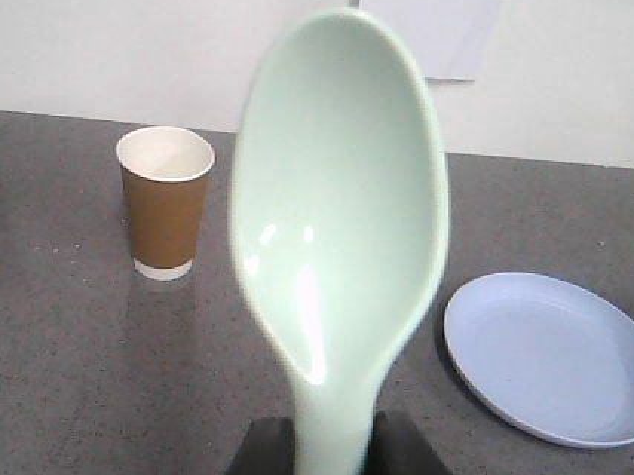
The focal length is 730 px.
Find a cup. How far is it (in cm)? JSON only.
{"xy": [168, 162], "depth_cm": 71.3}
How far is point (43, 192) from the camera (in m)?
0.802
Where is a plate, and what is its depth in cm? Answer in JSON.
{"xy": [550, 355], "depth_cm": 72.5}
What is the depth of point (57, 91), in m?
0.905
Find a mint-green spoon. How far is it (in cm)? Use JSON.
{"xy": [339, 207], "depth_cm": 13.1}
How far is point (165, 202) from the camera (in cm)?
65.2
